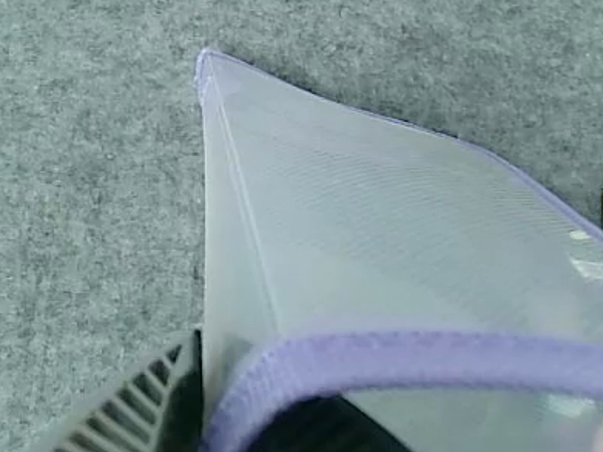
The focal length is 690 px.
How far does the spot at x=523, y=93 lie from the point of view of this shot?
0.313 meters or so.
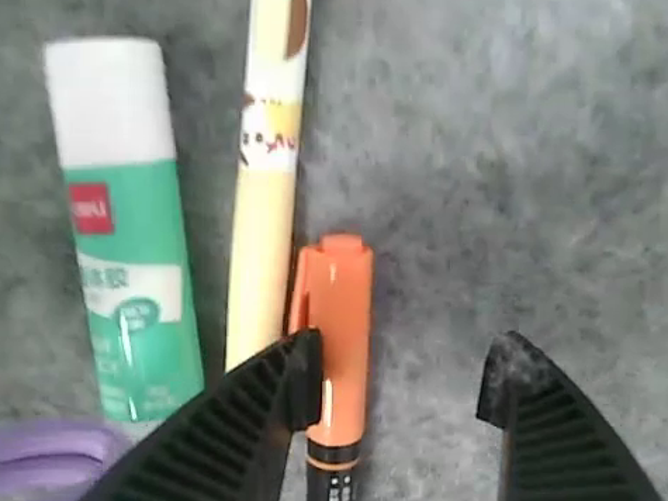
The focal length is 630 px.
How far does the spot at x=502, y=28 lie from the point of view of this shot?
0.115 meters or so.
